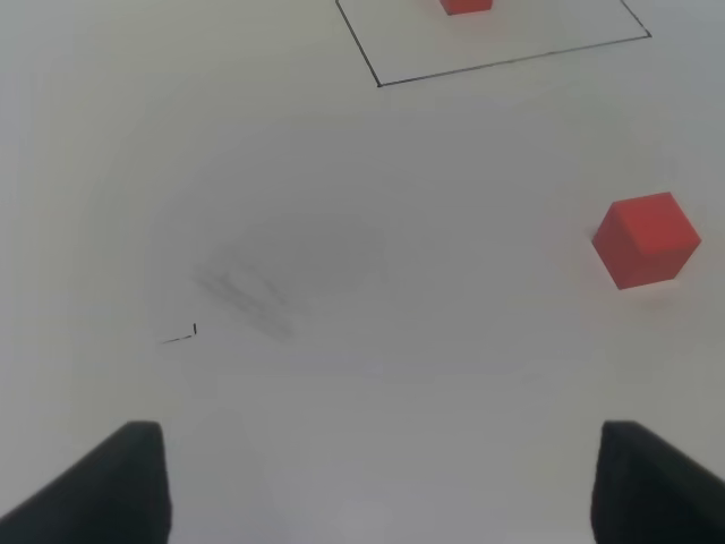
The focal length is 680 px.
Relative to the TCP, is the red cube at (646,240) off to the right?
Answer: yes
What's the along-axis gap between the gripper tips and the red cube at (646,240)? No need to be exact.
Answer: I'd say 28 cm.
